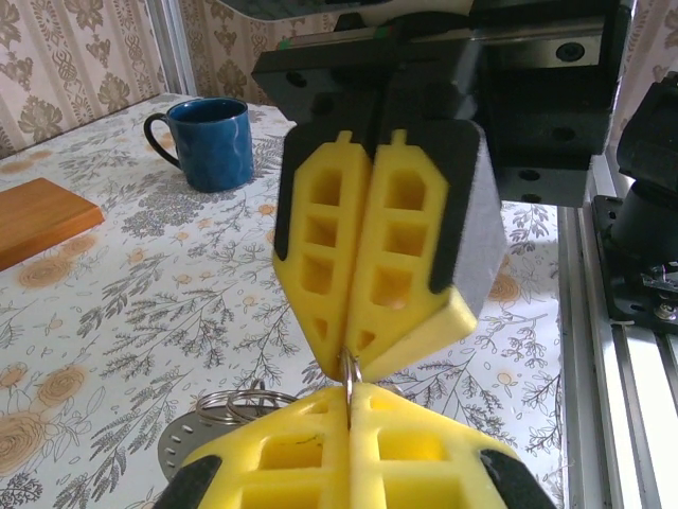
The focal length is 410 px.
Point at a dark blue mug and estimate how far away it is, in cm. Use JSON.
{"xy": [210, 132], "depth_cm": 43.1}
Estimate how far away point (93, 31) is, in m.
0.66
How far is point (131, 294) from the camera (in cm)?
34.6
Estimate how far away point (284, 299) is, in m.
0.34
